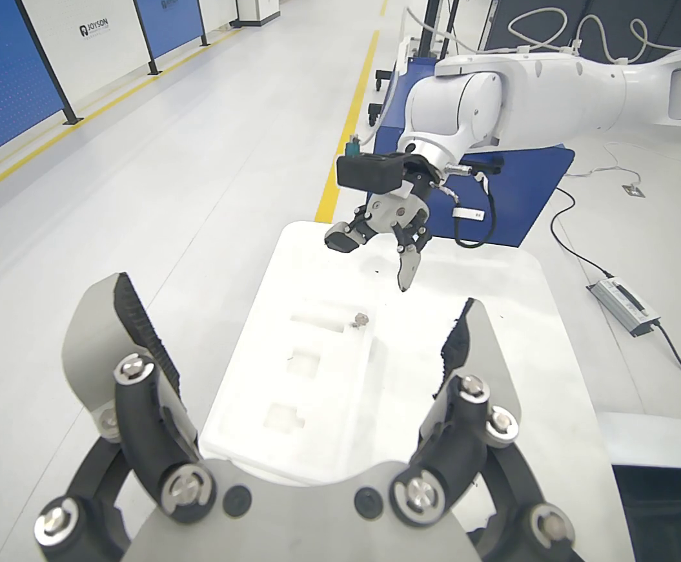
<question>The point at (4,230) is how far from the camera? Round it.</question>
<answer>The depth is 60 inches.</answer>
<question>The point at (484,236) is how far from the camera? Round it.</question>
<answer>The depth is 32 inches.</answer>
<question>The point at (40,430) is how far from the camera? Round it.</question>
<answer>The depth is 35 inches.</answer>
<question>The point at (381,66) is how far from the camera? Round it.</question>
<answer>The depth is 143 inches.</answer>
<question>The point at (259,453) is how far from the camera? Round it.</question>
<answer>The depth is 15 inches.</answer>
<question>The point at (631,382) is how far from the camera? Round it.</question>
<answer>The depth is 49 inches.</answer>
